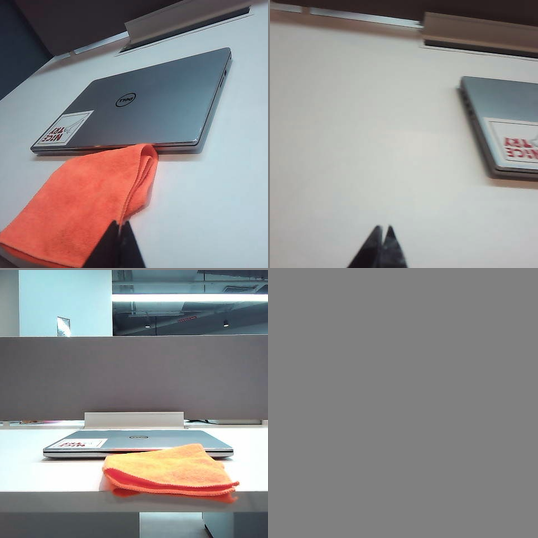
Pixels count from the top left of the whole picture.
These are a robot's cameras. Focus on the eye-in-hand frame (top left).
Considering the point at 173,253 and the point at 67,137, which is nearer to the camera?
the point at 173,253

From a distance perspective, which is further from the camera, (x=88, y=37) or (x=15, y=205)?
(x=88, y=37)

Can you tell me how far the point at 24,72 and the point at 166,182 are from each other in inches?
57.05

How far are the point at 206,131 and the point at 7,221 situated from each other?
28.6 cm

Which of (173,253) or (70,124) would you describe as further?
(70,124)

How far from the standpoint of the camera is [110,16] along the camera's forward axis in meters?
0.856

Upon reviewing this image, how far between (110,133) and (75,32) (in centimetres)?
72.2

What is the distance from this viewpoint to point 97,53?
0.870 meters

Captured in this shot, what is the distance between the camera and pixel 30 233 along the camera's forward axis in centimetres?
28.9

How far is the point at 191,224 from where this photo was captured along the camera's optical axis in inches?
8.86

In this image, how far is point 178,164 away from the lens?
289 mm

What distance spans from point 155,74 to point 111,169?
0.233 meters

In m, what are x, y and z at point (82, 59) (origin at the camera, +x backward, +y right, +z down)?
(-0.888, -0.178, -0.256)

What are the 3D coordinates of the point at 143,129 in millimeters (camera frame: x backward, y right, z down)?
(-343, 13, -6)

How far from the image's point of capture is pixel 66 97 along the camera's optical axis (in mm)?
642

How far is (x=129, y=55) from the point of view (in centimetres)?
69.8

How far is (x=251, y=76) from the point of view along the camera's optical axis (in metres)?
0.363

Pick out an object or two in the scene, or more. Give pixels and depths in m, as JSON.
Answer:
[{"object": "rag", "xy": [86, 201], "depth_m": 0.295}, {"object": "laptop", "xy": [153, 107], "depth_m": 0.379}]
